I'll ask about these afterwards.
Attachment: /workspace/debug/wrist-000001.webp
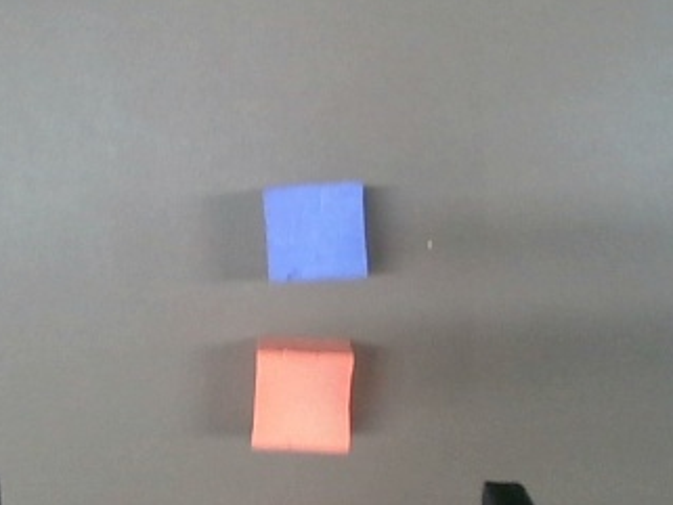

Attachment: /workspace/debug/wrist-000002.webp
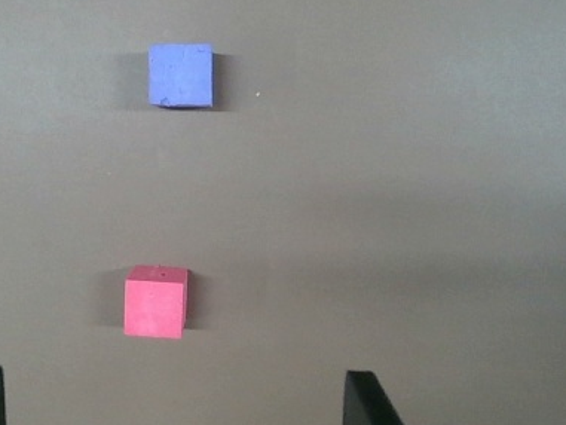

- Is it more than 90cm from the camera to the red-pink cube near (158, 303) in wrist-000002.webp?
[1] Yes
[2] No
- 2
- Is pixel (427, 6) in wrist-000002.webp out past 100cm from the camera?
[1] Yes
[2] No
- 2
